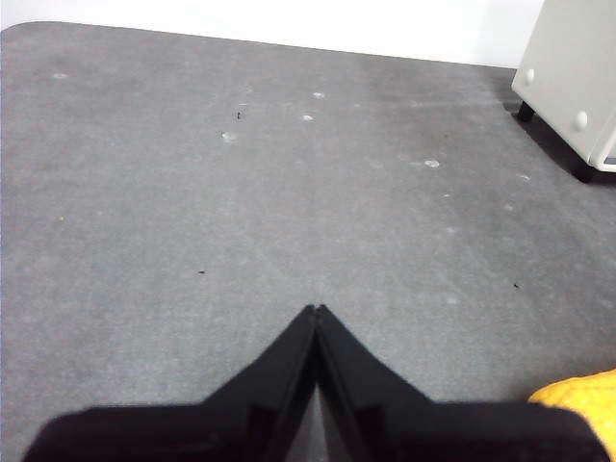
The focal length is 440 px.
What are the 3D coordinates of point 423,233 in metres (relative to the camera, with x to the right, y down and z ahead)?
(0.086, 0.001, 0.348)

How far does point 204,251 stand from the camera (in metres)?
0.30

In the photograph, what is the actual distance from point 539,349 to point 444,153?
247 millimetres

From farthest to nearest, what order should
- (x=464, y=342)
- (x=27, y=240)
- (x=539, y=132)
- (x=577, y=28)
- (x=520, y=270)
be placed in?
(x=539, y=132) → (x=577, y=28) → (x=520, y=270) → (x=27, y=240) → (x=464, y=342)

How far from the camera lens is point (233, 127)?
45.0cm

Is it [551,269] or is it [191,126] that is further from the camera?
[191,126]

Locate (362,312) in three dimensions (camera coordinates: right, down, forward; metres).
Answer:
(0.030, 0.051, 0.275)

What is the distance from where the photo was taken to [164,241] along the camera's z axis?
1.000 feet

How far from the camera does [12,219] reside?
30.3 cm

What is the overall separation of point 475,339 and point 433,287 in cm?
4.5

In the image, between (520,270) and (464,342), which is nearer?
(464,342)

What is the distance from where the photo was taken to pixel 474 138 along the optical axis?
0.50m

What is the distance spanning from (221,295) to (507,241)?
9.02 inches

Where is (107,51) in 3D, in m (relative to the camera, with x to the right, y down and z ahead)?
(-0.274, -0.237, 0.578)

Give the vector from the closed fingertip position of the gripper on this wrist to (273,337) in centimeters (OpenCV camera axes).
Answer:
(-2.5, 3.2, 12.9)

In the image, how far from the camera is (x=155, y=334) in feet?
0.80

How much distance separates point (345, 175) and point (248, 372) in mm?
327

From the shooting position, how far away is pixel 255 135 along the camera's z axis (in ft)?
1.46

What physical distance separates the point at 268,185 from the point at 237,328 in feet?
0.51

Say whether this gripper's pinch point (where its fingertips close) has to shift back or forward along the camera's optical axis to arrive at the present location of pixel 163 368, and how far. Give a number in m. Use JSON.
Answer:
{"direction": "forward", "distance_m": 0.106}

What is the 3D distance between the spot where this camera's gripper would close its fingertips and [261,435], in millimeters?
61

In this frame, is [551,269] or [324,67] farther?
[324,67]

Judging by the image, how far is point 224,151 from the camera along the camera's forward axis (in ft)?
1.35

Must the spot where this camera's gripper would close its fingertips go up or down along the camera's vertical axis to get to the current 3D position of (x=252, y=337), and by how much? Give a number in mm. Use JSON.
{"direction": "down", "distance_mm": 31}

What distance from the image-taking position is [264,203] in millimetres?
354

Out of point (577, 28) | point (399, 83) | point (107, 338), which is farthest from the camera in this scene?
point (399, 83)

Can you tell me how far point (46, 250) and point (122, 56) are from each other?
38.0cm
